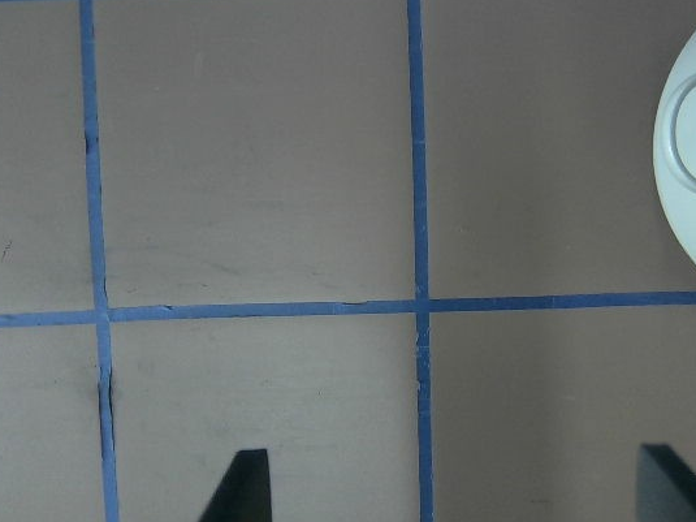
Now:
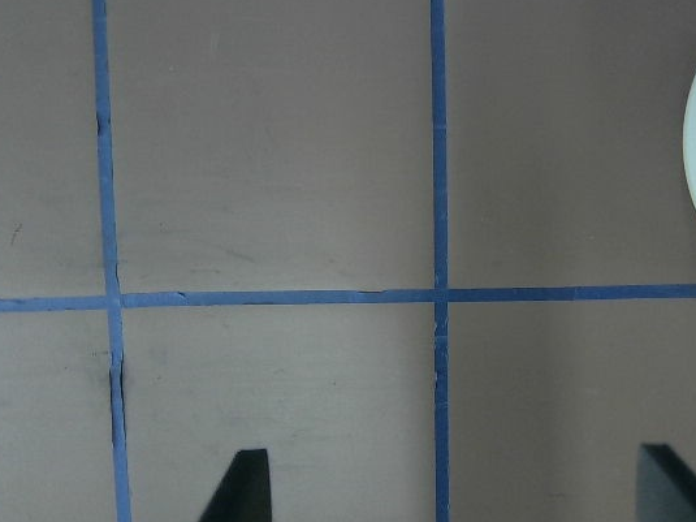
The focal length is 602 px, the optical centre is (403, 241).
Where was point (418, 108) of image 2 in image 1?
[397, 124]
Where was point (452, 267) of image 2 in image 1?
[432, 278]
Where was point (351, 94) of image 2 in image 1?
[333, 111]
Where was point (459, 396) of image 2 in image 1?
[442, 404]
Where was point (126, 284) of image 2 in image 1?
[114, 298]
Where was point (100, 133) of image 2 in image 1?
[89, 152]
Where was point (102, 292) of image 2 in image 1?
[90, 306]
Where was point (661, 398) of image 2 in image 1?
[639, 404]
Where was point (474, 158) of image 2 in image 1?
[452, 171]
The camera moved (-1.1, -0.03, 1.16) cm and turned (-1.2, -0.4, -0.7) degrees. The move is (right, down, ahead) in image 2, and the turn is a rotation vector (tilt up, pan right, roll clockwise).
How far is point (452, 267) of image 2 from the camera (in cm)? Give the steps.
Match in image 1: (432, 278)
Lens distortion: small
Without the rotation = (432, 278) rotated by (1.2, 0.4, 0.7) degrees = (436, 266)
Disparity in x = 436 − 452 = -16 px
Pixels from centre = 436 − 403 = 33 px
Depth = (focal length × move right − pixels from centre × move ahead) / disparity = (602 × (-1.1) − 33 × 1.16) / (-16) = (-662.2 − 38.28) / (-16) = -700.48 / (-16) = 43.8 cm
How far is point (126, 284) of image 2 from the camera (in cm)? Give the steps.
Match in image 1: (114, 298)
Lens distortion: small
Without the rotation = (114, 298) rotated by (1.2, 0.4, 0.7) degrees = (119, 282)
Disparity in x = 119 − 126 = -7 px, too small to triangulate
Depth ≈ 44.1 cm
